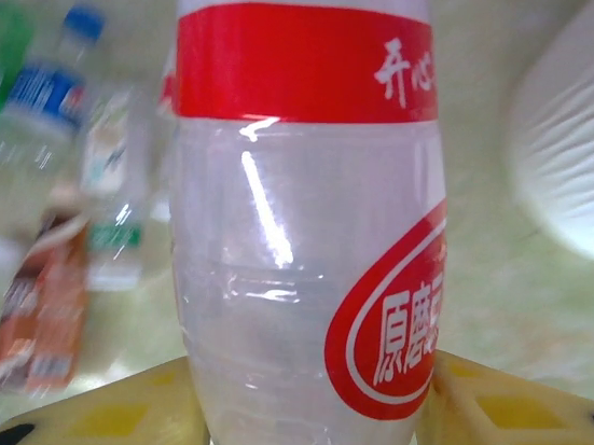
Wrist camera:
Input: Fingertips to the bottle near [38, 125]: how far? Report lengths in centimetres.
Output: 34.8
Input: How deep is the cap near [83, 19] relative to the fingertips, in the gripper's pointing direction? Report lengths in centimetres.
Output: 34.2
Input: Does the cap near [83, 19] appear on the left or right relative to the tool tip?
Output: left
Input: Which way in the onboard image, up or down, gets the tool pointing at the cap near [83, 19]?
Output: up
